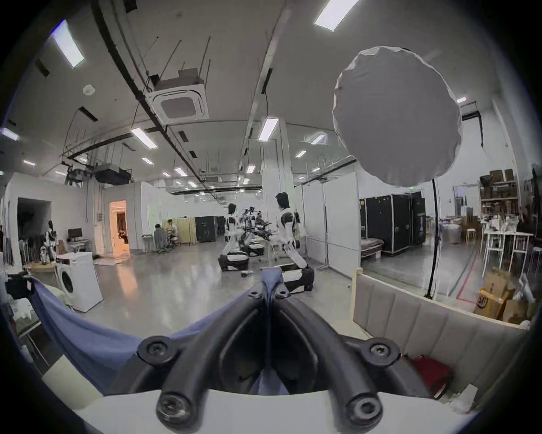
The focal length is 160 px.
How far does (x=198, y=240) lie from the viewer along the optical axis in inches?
295.34

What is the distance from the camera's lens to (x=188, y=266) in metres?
3.930

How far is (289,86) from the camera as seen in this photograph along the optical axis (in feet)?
12.677

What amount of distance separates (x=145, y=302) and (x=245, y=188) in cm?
690.3

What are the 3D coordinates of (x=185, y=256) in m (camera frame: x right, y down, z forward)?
(-2.953, 1.372, 4.928)

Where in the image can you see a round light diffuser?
(398, 114)

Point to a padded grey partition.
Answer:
(425, 317)

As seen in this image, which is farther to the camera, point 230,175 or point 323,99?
point 230,175

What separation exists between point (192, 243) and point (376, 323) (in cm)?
805.1

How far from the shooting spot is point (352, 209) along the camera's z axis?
231.5 cm

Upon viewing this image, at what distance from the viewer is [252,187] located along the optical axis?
805.0 cm

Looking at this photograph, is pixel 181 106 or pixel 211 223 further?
pixel 211 223

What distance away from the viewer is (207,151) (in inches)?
304.37

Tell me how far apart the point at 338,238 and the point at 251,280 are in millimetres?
1815

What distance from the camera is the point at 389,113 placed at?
1.906ft

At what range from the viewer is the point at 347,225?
2481 millimetres

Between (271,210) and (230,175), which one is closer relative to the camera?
(271,210)

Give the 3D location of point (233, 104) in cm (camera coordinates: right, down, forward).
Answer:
(-128.9, -391.8, 456.7)

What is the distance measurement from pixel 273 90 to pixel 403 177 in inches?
200.63
